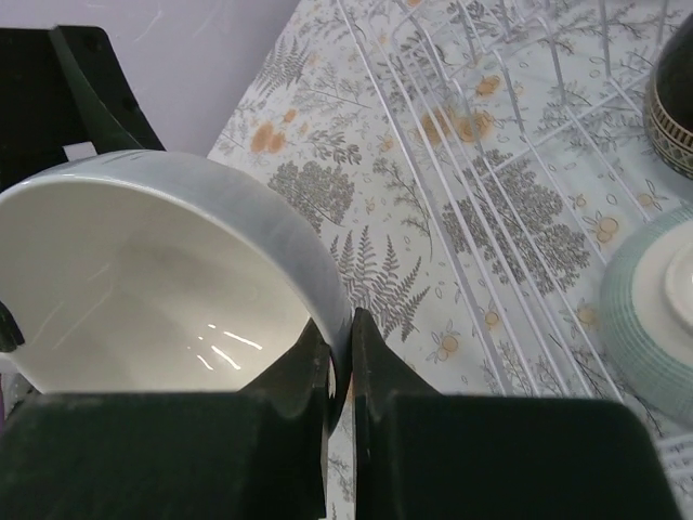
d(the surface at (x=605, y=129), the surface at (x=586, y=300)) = 120 mm
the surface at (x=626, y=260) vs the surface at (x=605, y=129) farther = the surface at (x=605, y=129)
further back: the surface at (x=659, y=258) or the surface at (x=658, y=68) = the surface at (x=658, y=68)
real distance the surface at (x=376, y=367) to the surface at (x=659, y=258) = 166 mm
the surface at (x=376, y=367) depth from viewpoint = 91 mm
